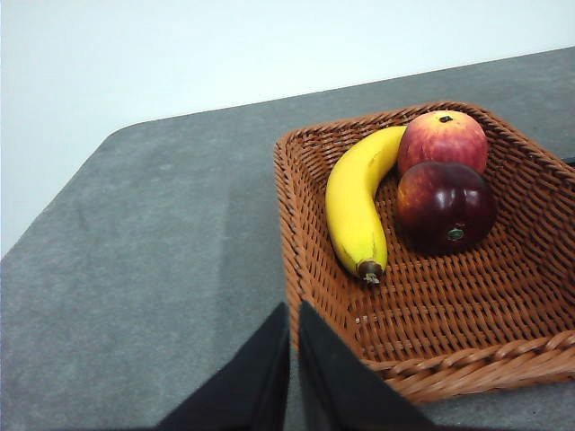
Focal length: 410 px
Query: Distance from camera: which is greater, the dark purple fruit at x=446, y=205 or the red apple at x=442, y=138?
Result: the red apple
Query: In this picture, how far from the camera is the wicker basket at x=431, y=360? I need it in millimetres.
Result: 170 mm
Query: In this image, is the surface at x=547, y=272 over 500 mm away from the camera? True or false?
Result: false
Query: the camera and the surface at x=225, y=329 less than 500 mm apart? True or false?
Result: true
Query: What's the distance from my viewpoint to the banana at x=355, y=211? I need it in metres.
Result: 0.286 m
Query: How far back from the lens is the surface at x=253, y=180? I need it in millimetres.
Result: 458 mm
